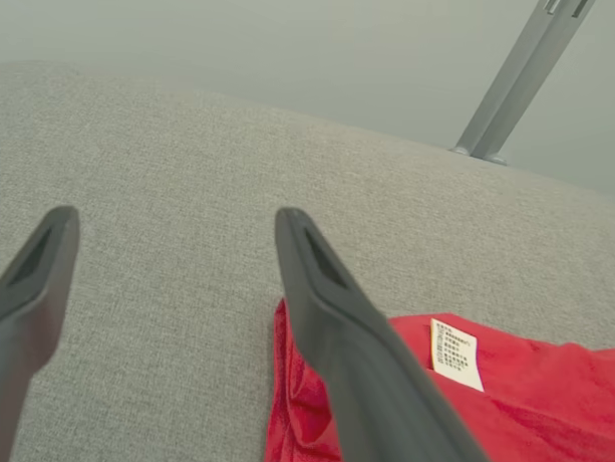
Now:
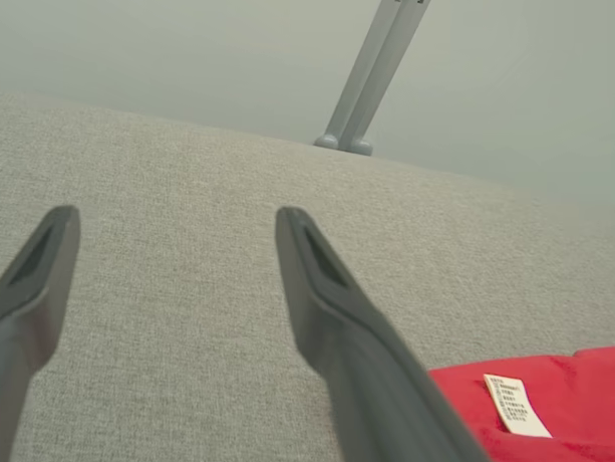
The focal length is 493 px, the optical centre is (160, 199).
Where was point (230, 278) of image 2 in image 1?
[386, 258]
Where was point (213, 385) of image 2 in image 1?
hidden
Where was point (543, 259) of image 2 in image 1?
out of view
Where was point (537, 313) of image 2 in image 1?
out of view
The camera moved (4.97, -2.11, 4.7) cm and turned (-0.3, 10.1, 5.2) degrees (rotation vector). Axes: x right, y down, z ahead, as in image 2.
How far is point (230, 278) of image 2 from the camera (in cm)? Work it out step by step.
Same point in image 1: (386, 258)
Lens distortion: small
With the camera's turn undone = (386, 258) rotated by (0.3, -10.1, -5.2) degrees = (292, 236)
Parallax in x = 292 − 230 = 62 px
Pixels from centre = 292 − 160 = 132 px
Depth = (focal length × move right − pixels from centre × move ahead) ÷ parallax = (493 × 4.97 − 132 × 4.7) ÷ 62 = (2450.21 − 620.4) ÷ 62 = 1829.81 ÷ 62 = 29.5 cm
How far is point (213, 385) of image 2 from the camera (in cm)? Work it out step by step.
Same point in image 1: hidden, so can't triangulate
Depth ≈ 23.3 cm
